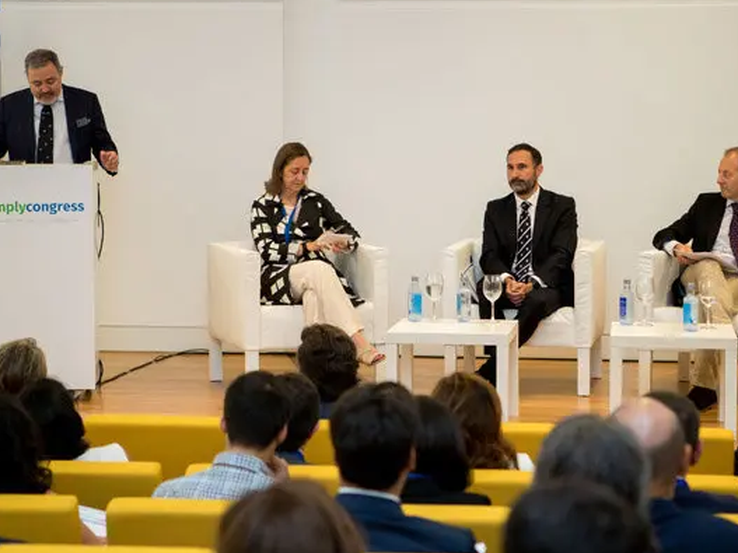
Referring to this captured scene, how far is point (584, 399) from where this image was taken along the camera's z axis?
7660mm

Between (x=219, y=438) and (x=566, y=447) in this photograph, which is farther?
(x=219, y=438)

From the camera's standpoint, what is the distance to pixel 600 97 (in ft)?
29.6

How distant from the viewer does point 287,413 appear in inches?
145

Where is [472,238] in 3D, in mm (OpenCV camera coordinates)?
(608, -222, 8835)

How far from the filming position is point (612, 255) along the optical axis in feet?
29.8

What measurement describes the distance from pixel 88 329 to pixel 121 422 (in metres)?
2.59

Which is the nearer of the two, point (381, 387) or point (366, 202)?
point (381, 387)

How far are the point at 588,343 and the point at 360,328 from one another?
1172 mm

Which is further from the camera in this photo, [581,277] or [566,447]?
[581,277]

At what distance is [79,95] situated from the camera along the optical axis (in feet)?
24.7

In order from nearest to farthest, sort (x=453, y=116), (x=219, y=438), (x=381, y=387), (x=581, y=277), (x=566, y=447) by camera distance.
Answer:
1. (x=566, y=447)
2. (x=381, y=387)
3. (x=219, y=438)
4. (x=581, y=277)
5. (x=453, y=116)

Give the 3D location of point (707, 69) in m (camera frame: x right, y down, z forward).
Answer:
(2.01, -1.23, 8.93)

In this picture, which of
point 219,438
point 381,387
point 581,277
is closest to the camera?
point 381,387

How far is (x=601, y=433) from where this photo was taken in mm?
2422

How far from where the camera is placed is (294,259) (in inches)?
318

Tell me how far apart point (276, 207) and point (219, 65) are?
1363mm

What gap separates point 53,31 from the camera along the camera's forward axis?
9.11 meters

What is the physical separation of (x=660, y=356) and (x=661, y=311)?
1.50 meters

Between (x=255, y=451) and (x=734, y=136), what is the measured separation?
6.00m

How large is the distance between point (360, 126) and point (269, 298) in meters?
1.73

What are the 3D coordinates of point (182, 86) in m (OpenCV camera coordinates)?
(-1.13, -1.16, 9.16)

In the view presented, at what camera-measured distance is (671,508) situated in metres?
2.88
